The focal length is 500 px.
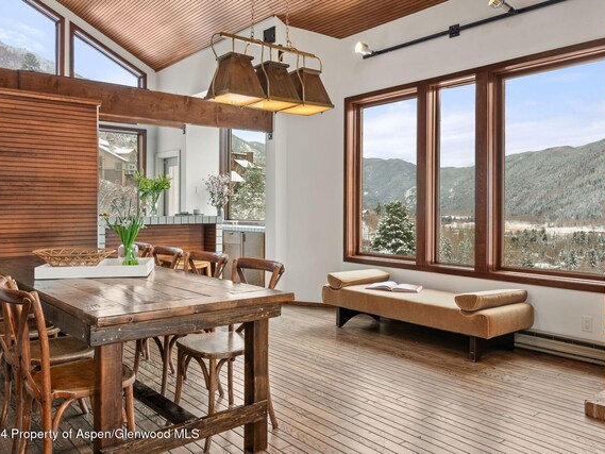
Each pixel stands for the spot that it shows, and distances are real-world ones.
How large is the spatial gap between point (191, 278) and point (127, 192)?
245 inches

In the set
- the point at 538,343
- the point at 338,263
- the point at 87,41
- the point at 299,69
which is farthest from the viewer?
the point at 87,41

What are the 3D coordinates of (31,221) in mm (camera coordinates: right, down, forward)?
(-2905, -57, 5436)

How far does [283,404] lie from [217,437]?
538mm

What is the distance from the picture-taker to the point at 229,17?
6.68 metres

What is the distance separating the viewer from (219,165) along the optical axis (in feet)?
28.5

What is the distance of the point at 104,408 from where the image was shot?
6.86 feet

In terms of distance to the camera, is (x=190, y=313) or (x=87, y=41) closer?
(x=190, y=313)

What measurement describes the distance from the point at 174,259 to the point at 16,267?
118 centimetres

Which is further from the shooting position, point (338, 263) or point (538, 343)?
point (338, 263)

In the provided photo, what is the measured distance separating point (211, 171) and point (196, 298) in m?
6.47

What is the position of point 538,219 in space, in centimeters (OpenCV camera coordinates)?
(216, -7, 460)

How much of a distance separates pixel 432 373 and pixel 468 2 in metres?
3.60

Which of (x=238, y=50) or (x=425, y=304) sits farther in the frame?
(x=238, y=50)

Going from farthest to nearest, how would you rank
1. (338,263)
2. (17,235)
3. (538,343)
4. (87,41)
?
(87,41) → (338,263) → (17,235) → (538,343)

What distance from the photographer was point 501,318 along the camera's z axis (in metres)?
4.11

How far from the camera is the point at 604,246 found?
4.12 meters

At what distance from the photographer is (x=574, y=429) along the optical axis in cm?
283

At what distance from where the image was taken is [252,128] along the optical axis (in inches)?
267

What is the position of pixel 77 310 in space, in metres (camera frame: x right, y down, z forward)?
(-0.96, 0.36, 2.15)

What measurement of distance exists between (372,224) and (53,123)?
3789 millimetres

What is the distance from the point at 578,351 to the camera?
415cm

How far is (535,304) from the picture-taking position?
4441 mm
